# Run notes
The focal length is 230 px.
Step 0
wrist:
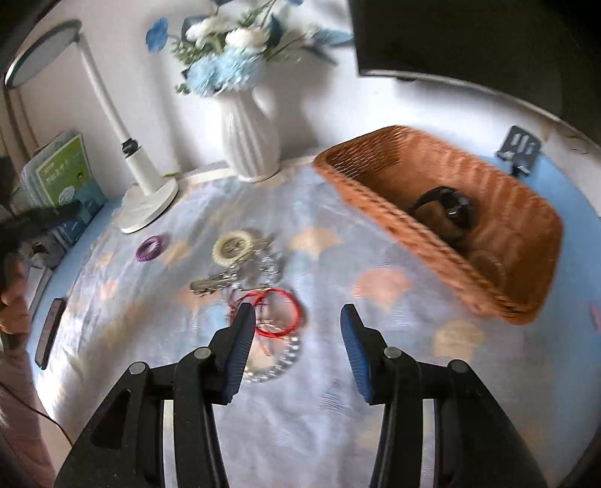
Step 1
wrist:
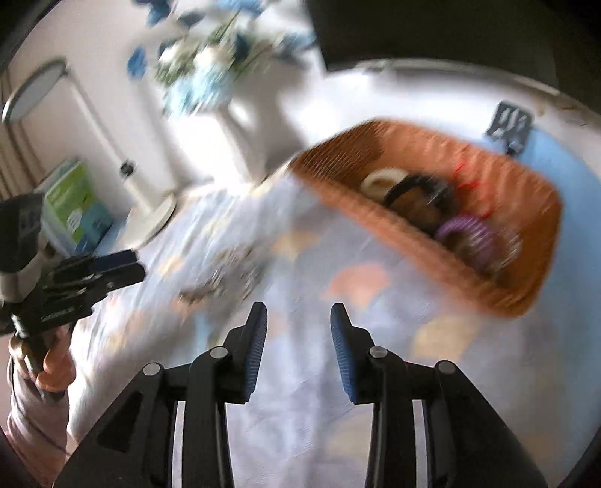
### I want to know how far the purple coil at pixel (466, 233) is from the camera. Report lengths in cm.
Roughly 16.0 centimetres from the viewpoint.

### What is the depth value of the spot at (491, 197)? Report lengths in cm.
It's roughly 19.9 centimetres from the lens.

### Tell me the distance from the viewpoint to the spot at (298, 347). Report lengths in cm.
The spot at (298, 347) sits about 18.0 centimetres away.

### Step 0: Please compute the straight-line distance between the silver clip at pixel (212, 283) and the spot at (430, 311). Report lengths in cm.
That's roughly 22.9 centimetres.

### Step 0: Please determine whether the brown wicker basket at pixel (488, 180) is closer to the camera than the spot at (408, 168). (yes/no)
yes

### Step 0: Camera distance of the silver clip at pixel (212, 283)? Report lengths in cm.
Close to 24.9 centimetres.

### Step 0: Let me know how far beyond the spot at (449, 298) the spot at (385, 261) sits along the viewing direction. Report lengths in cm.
Approximately 4.3 centimetres.

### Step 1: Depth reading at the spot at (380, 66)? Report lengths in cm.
20.9 centimetres.

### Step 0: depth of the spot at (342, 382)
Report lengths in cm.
About 16.0 centimetres from the camera.

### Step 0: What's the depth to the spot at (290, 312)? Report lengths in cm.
Estimated at 21.1 centimetres.

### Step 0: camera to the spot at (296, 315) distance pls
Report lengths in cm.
20.6 centimetres, roughly.

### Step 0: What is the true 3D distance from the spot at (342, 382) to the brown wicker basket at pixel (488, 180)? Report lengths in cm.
I get 29.3 centimetres.

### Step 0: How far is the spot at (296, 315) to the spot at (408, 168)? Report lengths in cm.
My estimate is 27.3 centimetres.

